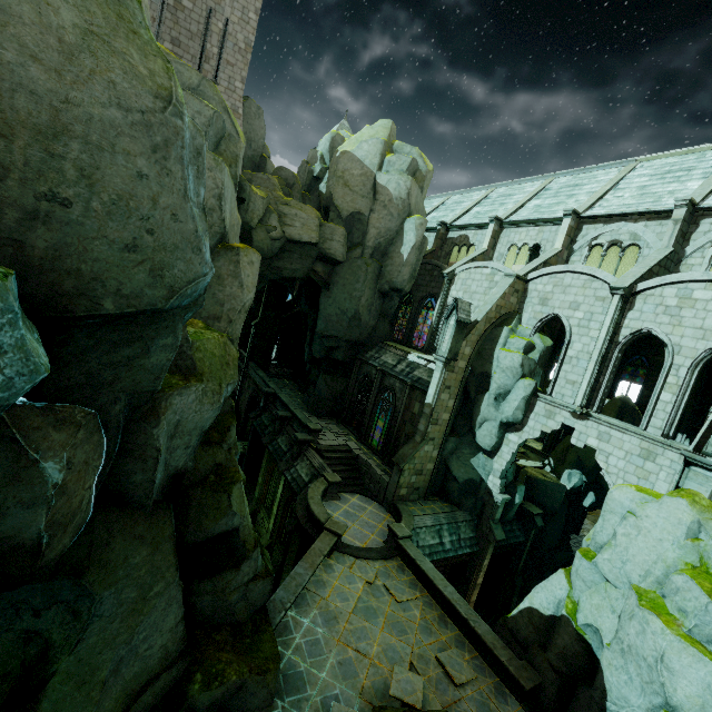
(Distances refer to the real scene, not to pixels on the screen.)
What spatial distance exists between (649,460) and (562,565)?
2088cm

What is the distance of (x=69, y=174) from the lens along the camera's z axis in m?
4.29

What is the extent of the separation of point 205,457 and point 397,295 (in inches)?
815

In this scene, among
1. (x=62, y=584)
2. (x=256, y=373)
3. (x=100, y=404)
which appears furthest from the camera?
(x=256, y=373)

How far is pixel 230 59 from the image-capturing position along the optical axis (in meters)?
21.5

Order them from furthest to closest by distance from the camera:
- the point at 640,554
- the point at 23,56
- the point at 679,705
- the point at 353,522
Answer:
1. the point at 353,522
2. the point at 640,554
3. the point at 679,705
4. the point at 23,56

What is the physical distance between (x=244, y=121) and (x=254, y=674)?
118ft

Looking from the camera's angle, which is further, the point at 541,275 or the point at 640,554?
the point at 541,275

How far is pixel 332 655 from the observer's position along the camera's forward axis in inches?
457

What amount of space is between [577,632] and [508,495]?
1075 centimetres

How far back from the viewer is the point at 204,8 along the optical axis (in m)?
20.3

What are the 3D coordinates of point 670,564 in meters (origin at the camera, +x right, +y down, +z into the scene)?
(8.92, 5.92, 10.11)

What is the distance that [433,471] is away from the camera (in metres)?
22.1

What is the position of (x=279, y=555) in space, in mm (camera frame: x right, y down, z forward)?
(-5077, 13305, 23719)

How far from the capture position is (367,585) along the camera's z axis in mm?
15039

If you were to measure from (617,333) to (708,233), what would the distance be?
698 centimetres

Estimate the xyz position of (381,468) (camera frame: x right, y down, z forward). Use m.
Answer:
(1.62, 7.33, 23.09)

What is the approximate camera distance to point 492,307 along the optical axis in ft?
69.1

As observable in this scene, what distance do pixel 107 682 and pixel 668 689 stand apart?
12.8m

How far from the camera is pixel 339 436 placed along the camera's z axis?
26.6 meters

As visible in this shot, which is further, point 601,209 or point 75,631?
point 601,209

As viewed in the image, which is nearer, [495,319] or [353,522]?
[353,522]

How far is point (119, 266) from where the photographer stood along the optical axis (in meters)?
5.19
